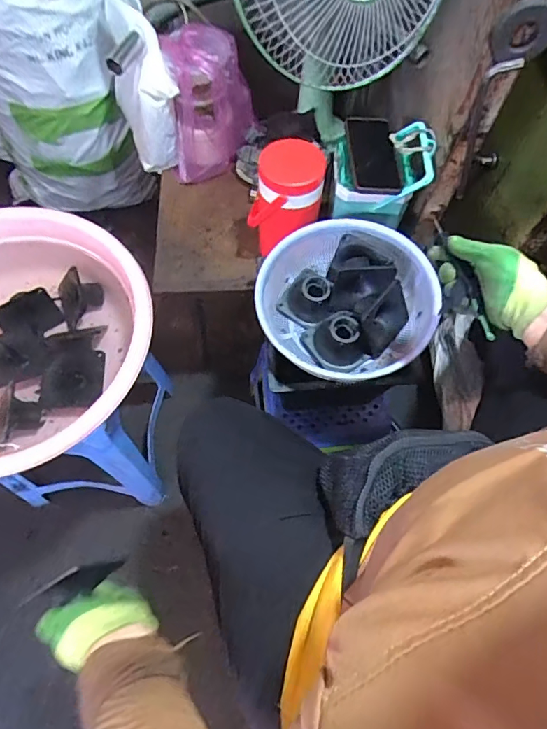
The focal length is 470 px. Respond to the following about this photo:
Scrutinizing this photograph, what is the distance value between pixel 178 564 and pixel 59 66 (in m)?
1.116

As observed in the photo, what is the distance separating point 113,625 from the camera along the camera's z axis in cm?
43.1

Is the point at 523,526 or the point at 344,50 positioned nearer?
the point at 523,526

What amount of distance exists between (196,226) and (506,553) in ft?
2.870

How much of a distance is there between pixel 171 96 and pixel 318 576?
0.833 m

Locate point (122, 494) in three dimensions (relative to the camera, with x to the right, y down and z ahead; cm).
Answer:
(-34.1, 29.4, 107.0)

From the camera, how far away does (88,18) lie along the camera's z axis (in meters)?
0.985

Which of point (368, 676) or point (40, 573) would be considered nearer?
point (368, 676)

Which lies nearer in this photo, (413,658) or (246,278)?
(413,658)

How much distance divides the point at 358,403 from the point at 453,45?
0.606 metres

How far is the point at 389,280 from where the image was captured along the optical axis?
70.7 cm

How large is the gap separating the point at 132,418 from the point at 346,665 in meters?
1.156

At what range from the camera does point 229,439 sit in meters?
0.539

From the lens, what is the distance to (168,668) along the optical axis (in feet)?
1.284

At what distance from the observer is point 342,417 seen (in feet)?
2.977

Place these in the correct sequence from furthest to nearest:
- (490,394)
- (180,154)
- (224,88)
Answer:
(180,154), (224,88), (490,394)

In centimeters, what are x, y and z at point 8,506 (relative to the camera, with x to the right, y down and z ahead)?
(-58.1, 31.2, 103.6)

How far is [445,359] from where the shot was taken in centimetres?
106.7

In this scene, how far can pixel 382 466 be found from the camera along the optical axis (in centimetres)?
41.6

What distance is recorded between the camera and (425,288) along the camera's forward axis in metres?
0.720

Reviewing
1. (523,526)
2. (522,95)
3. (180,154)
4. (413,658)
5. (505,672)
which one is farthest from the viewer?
(180,154)

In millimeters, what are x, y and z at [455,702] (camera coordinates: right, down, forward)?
(47, 88, 123)

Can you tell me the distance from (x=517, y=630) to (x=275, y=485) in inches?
14.63
